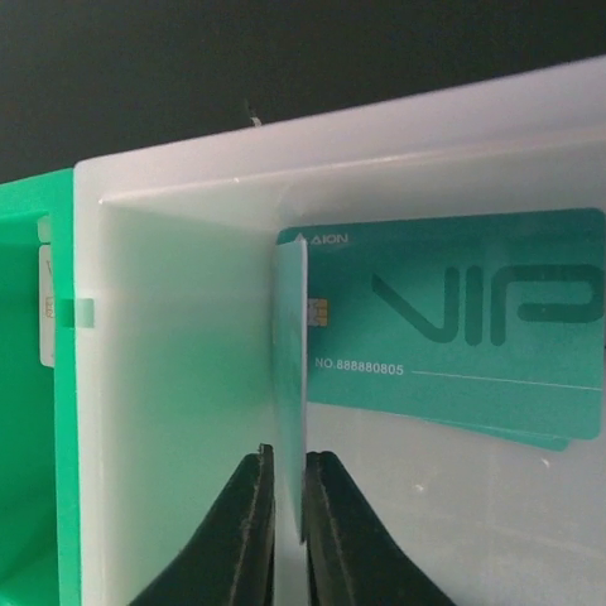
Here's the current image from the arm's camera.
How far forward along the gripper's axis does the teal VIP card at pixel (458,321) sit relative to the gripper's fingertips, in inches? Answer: approx. 1.7in
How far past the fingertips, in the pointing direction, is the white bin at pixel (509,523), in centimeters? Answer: approx. 2.7cm
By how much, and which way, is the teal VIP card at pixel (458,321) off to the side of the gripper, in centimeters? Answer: 4.4cm to the right
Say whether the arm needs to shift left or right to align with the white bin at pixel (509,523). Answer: right
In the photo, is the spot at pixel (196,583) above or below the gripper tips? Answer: below
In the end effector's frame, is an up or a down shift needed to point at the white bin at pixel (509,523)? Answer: down
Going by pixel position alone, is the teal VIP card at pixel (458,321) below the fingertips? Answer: no
